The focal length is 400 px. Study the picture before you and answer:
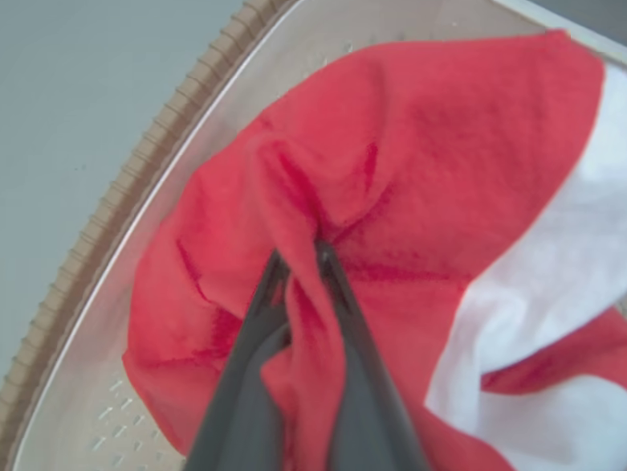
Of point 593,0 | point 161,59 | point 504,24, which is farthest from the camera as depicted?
point 161,59

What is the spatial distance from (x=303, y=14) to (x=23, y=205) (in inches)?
10.83

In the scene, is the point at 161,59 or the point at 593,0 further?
the point at 161,59

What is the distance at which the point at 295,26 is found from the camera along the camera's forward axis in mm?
161

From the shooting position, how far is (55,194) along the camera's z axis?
0.302 metres

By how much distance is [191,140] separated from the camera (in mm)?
156

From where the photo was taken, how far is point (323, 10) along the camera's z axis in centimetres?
16.2

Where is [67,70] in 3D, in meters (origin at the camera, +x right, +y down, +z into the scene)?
(-0.202, -0.136, 0.314)

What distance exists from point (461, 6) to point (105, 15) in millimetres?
297

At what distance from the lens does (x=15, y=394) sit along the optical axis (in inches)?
5.31

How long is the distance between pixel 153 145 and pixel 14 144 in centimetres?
25.4

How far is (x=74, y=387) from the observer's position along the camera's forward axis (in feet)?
0.526

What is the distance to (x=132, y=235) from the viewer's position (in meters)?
0.156

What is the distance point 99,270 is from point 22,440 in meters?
0.068

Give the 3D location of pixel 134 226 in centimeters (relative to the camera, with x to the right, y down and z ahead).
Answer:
(-7.0, -0.4, 15.4)

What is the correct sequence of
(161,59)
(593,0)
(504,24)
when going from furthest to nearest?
(161,59), (504,24), (593,0)

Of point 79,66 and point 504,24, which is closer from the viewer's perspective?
point 504,24

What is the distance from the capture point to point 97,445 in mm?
175

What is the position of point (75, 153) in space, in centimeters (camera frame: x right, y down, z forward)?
(-18.7, -6.4, 30.4)

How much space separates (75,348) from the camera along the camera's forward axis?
0.506 feet

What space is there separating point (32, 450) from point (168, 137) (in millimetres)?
129

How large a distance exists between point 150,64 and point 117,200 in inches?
8.51

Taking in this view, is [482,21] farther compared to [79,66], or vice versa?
[79,66]
